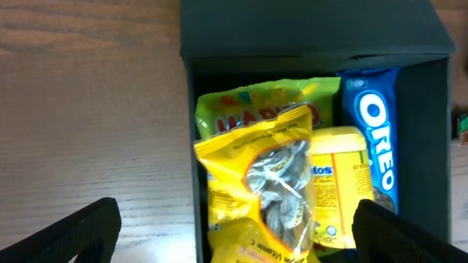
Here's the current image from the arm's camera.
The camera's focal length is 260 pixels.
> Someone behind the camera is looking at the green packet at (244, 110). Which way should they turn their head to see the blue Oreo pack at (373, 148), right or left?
Right.
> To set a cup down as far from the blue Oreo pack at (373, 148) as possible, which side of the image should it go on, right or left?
Left.
